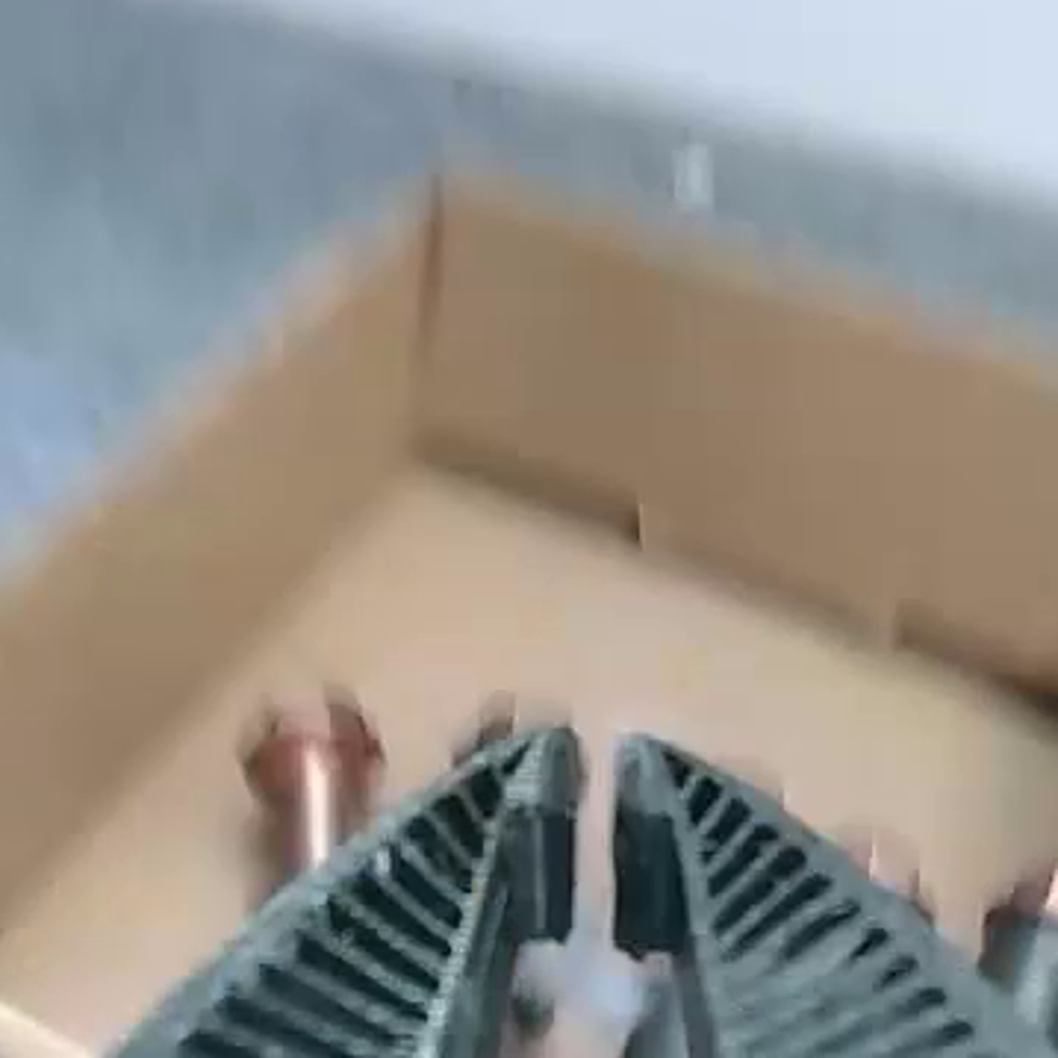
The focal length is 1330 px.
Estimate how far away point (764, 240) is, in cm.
32.2
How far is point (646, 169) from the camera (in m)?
0.341
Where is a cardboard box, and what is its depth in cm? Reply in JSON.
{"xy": [959, 579], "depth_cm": 22.3}
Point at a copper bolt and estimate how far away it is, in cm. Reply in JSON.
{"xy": [310, 767], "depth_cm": 19.1}
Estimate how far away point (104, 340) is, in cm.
28.4
